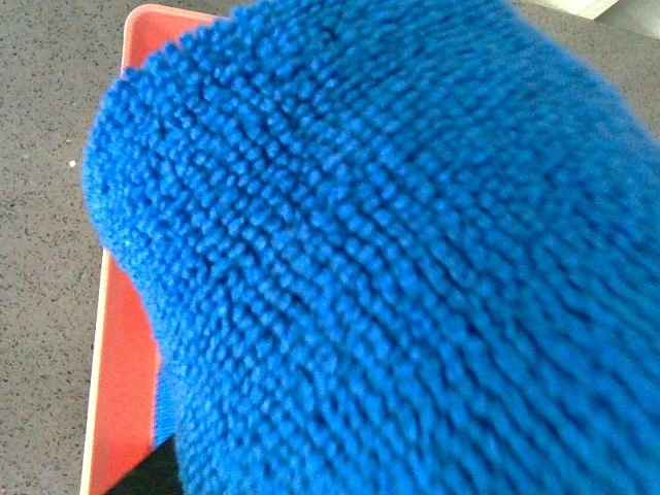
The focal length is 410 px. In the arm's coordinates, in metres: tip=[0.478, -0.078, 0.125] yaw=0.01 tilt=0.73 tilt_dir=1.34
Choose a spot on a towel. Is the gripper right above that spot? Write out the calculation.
Towel: at (392, 258)
Where the gripper would land: (362, 344)
Offset right in the picture ≈ -0.008 m, after correcting for the viewing angle (in raw pixels, the point is right of the landing spot)
Offset up in the picture ≈ 0.014 m
Picture right, in the arm's axes = (cos(yaw), sin(yaw)) = (cos(0.01), sin(0.01)) = (1.000, 0.010)
Picture up, in the arm's axes = (-sin(yaw), cos(yaw)) = (-0.010, 1.000)
Move = offset right · picture right + offset up · picture up = -0.008 · (1.000, 0.010) + 0.014 · (-0.010, 1.000) = (-0.008, 0.014) m
Goal = tip + move = (0.478, -0.078) + (-0.008, 0.014) = (0.470, -0.064) m
Length of the move = √((-0.008)² + 0.014²) = 0.016 m
Lined up (within 0.02 m)? 0.016 < 0.02, so yes
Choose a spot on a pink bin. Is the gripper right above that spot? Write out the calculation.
Pink bin: at (120, 351)
Where the gripper would land: (362, 344)
Offset right in the picture ≈ -0.091 m
Offset up in the picture ≈ -0.012 m
Picture right, in the arm's axes = (cos(yaw), sin(yaw)) = (cos(0.01), sin(0.01)) = (1.000, 0.010)
Picture up, in the arm's axes = (-sin(yaw), cos(yaw)) = (-0.010, 1.000)
Move = offset right · picture right + offset up · picture up = -0.091 · (1.000, 0.010) + (-0.012) · (-0.010, 1.000) = (-0.091, -0.013) m
Goal = tip + move = (0.478, -0.078) + (-0.091, -0.013) = (0.387, -0.091) m
Length of the move = √((-0.091)² + (-0.013)²) = 0.092 m
Lined up (within 0.02 m)? 0.092 ≥ 0.02, so no
